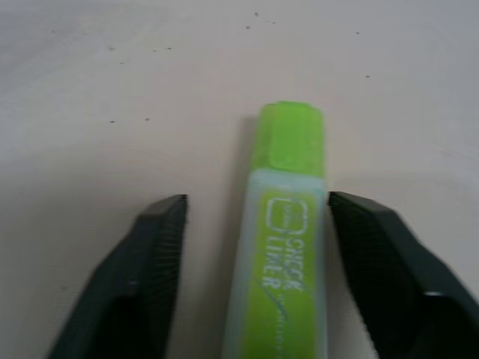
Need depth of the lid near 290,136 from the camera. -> The camera is 11.0 centimeters from the lid near 290,136.
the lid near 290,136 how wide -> Roughly 2.6 centimeters.
